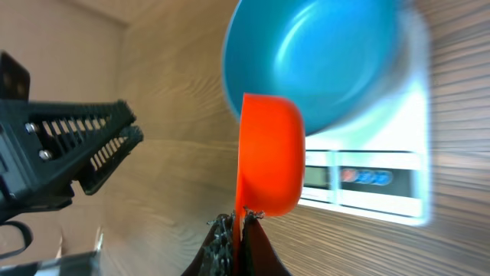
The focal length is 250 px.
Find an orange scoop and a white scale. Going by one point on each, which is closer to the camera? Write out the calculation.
Orange scoop: pixel (271, 146), depth ≈ 9.7 cm
White scale: pixel (368, 169), depth ≈ 22.4 cm
Comparison: 9.7 < 22.4
Closer to the camera: orange scoop
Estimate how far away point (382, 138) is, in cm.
21.6
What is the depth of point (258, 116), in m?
0.10
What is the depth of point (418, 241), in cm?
21.0
